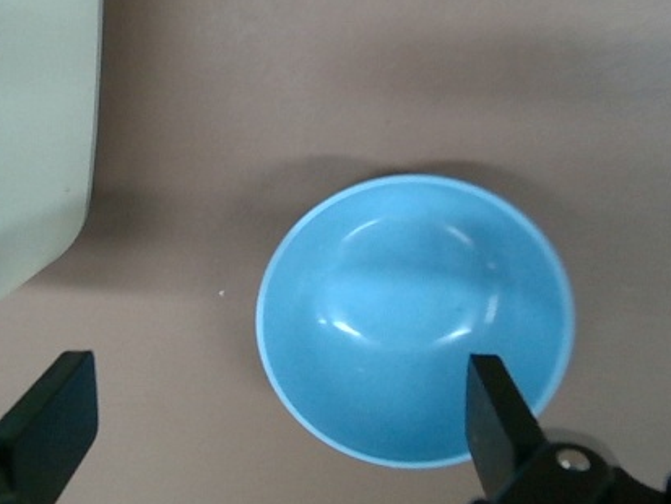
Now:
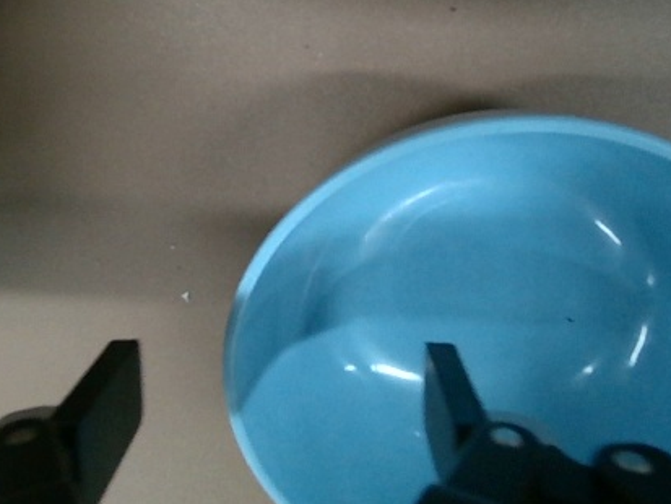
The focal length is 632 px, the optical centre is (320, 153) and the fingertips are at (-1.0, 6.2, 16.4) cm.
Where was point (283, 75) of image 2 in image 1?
[291, 156]
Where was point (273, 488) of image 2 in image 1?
[287, 400]
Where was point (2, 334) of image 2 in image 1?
[97, 319]
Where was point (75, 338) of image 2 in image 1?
[146, 323]
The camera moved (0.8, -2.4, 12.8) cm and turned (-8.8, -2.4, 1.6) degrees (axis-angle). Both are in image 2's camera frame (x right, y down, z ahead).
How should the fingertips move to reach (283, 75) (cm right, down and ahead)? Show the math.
Match in image 1: (291, 156)
Lens distortion: small
With the camera's turn undone = (291, 156) rotated by (8.8, 2.4, -1.6) degrees = (316, 59)
Shift in x = 316 - 283 = 33 px
Pixels from centre = 316 - 320 = -4 px
Depth = (focal length * move right - pixels from centre * move ahead) / shift = (632 * 0.8 - (-4) * 12.8) / 33 = (505.6 - (-51.2)) / 33 = 556.8 / 33 = 16.9 cm
Right of the camera = (x - centre x) * depth / focal length = (283 - 320) * 16.9 / 632 = -1.0 cm
Down from the camera = (y - centre y) * depth / focal length = (75 - 153) * 16.9 / 632 = -2.1 cm
Offset = (right, down, depth) - fingertips = (-1.0, -2.1, 16.9) - (-1.0, 6.2, 16.4) = (0.0, -8.3, 0.5) cm
Between the fingers? no
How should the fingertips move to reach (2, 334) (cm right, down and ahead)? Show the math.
Match in image 1: (97, 319)
Lens distortion: small
With the camera's turn undone = (97, 319) rotated by (8.8, 2.4, -1.6) degrees = (135, 222)
Shift in x = 135 - 2 = 133 px
Pixels from centre = 135 - 320 = -185 px
Depth = (focal length * move right - pixels from centre * move ahead) / shift = (632 * 0.8 - (-185) * 12.8) / 133 = (505.6 - (-2368)) / 133 = 2873.6 / 133 = 21.6 cm
Right of the camera = (x - centre x) * depth / focal length = (2 - 320) * 21.6 / 632 = -10.9 cm
Down from the camera = (y - centre y) * depth / focal length = (334 - 153) * 21.6 / 632 = 6.2 cm
Offset = (right, down, depth) - fingertips = (-10.9, 6.2, 21.6) - (-1.0, 6.2, 16.4) = (-9.9, 0.0, 5.2) cm
Between the fingers? no
